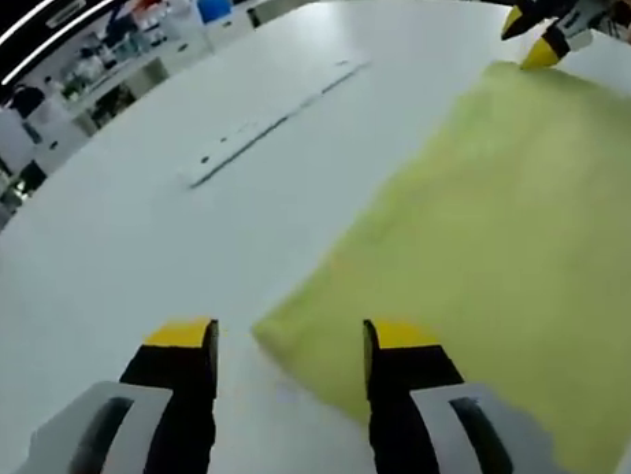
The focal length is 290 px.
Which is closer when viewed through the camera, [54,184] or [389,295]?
[389,295]

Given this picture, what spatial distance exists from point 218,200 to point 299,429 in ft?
0.621

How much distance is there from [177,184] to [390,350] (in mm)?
267

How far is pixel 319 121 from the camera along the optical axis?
0.271 m

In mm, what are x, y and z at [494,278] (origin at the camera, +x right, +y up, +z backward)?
(93, -24, -130)

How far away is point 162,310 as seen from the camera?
18.2 cm

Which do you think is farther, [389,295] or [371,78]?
[371,78]

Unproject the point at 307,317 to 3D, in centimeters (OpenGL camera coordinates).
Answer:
(-0.4, -4.3, -15.2)

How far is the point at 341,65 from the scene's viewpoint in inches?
13.55

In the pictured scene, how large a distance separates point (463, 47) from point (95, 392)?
46.9 centimetres

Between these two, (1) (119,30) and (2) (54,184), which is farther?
(1) (119,30)

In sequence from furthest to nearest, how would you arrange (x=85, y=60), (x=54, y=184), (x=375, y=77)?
(x=85, y=60), (x=54, y=184), (x=375, y=77)

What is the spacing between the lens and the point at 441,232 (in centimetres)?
15.7

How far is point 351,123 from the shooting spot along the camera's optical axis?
252 millimetres

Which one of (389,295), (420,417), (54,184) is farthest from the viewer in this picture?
(54,184)

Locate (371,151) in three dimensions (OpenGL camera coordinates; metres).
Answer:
(0.045, 0.067, -0.221)

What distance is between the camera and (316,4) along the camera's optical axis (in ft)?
2.448

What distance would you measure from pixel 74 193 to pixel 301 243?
458mm

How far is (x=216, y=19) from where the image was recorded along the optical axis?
1713 millimetres

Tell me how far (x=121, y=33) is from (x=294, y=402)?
6121mm

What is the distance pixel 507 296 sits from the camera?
0.122 metres

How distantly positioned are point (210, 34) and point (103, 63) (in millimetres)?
3880

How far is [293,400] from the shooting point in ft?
0.421
